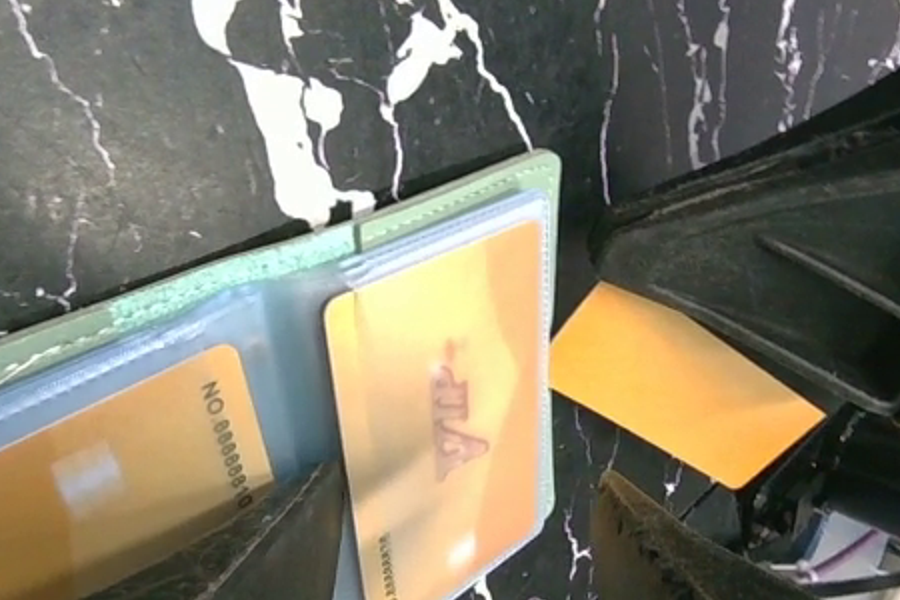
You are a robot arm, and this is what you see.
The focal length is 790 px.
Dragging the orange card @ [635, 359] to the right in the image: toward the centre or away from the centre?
away from the centre

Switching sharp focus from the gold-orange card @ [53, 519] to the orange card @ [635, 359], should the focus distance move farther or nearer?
farther

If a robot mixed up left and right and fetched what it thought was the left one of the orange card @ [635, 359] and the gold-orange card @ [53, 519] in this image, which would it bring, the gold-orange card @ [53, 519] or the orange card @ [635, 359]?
the orange card

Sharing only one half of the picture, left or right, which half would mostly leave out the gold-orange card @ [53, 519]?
right

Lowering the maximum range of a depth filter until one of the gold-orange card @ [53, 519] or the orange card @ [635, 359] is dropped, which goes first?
the orange card

